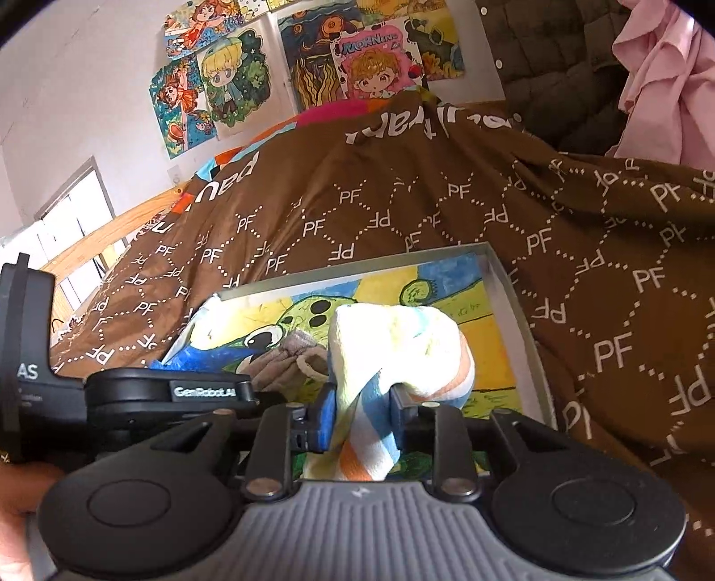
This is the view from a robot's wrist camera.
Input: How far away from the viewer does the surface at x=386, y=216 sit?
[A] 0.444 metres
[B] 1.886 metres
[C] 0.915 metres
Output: A
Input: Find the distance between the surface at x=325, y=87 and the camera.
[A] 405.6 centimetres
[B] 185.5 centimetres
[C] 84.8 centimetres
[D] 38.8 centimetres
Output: C
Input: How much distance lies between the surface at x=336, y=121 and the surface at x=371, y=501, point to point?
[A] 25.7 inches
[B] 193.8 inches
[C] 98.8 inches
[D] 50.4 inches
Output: A
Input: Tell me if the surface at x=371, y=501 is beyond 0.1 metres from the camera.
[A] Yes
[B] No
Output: B
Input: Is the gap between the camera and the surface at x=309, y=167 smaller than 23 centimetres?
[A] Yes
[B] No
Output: B
